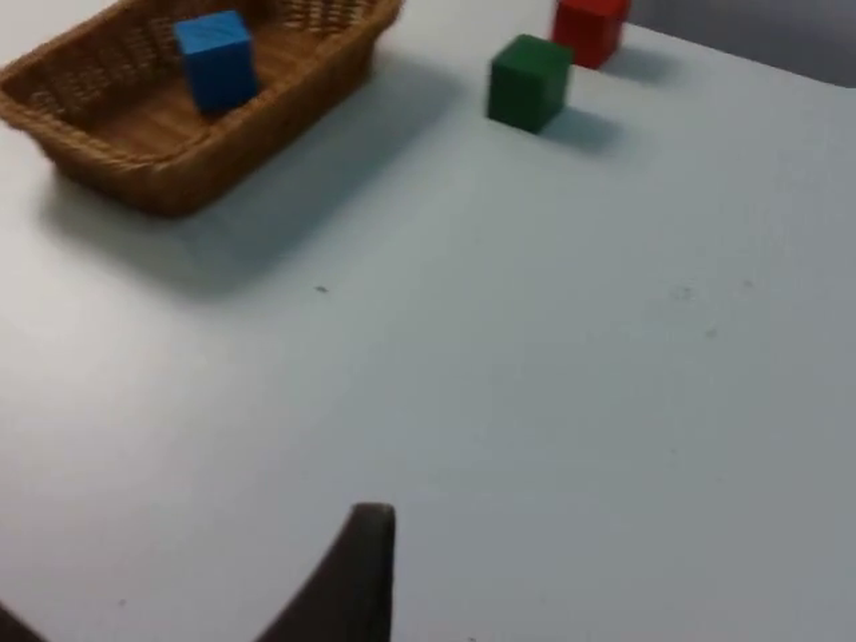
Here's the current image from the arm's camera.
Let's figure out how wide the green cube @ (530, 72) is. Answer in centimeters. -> ~6.2 centimeters
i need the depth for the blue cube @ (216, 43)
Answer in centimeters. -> ~62.1 centimeters
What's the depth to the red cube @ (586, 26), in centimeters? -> ~69.2 centimeters
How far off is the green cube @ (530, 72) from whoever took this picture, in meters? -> ~0.620 meters
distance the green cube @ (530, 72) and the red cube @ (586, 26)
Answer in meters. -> ~0.111 meters
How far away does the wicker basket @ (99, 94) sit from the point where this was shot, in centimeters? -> ~65.9 centimeters
